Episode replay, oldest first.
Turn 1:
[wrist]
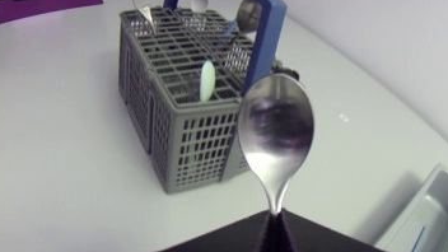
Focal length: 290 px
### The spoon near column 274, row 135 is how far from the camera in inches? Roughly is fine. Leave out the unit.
4

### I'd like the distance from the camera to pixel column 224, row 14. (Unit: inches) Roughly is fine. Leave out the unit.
30

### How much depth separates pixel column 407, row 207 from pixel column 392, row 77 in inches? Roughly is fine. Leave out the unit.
14

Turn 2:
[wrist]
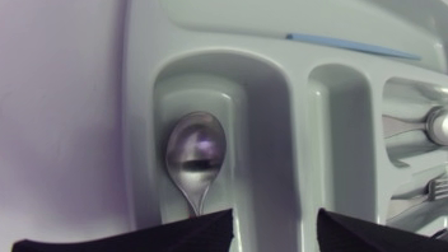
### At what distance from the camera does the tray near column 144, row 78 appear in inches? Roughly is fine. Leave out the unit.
4

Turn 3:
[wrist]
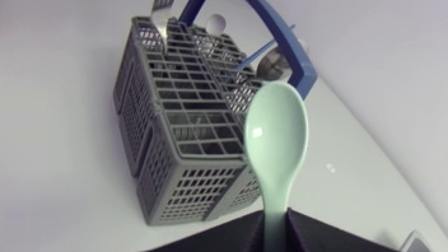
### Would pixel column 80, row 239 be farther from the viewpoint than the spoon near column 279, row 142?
Yes

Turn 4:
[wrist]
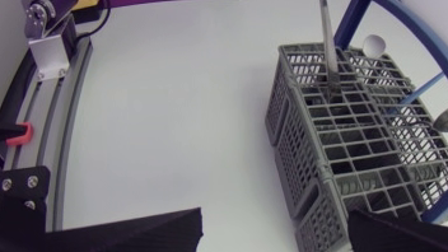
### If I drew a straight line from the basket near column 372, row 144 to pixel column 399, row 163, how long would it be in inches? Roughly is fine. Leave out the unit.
1

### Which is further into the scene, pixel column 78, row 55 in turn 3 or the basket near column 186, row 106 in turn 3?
pixel column 78, row 55 in turn 3

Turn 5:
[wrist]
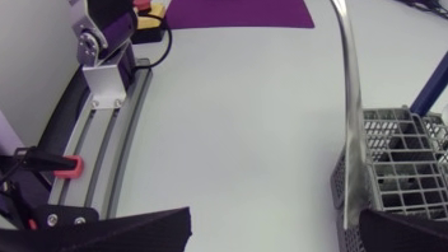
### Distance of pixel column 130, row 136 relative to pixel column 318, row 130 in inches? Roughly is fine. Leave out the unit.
11

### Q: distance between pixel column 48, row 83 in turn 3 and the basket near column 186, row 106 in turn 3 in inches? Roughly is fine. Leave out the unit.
9

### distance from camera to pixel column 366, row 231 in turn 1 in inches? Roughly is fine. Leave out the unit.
12

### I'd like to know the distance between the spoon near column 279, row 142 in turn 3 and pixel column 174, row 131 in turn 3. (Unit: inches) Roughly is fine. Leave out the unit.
6

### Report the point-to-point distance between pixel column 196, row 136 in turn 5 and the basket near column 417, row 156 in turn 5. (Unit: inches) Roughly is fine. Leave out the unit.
11

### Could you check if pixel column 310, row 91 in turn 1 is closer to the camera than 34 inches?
Yes

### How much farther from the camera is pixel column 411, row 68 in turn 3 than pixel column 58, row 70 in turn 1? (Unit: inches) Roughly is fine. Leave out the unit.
7

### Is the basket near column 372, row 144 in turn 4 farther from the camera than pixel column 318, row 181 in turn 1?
No

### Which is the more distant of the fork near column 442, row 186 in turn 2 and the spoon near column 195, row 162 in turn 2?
fork

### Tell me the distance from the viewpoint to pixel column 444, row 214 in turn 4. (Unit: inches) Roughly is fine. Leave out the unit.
6

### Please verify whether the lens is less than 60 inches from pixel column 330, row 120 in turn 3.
Yes

